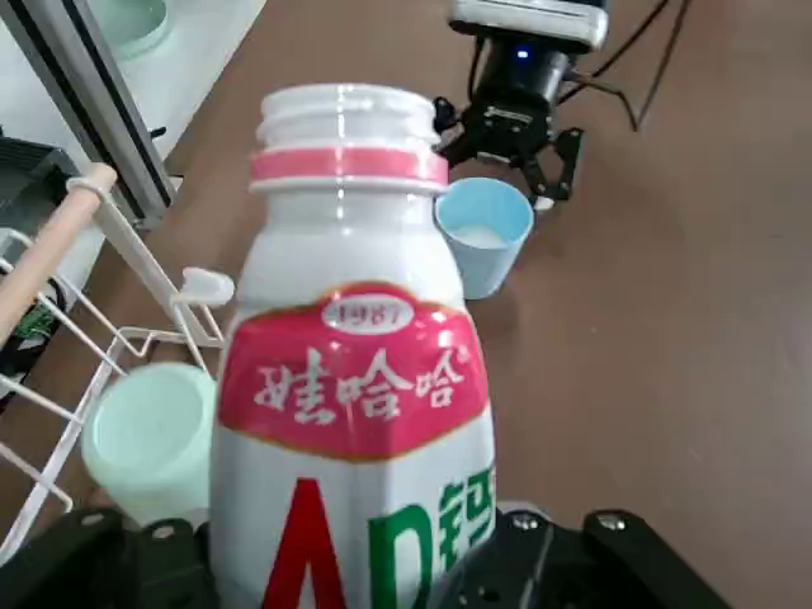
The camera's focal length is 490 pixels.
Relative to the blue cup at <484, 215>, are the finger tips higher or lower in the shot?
Lower.

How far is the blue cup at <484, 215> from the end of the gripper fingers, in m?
0.314 metres.

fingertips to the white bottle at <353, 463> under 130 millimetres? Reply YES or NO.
YES.

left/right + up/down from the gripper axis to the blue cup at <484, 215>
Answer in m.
0.069 metres right / 0.099 metres up.

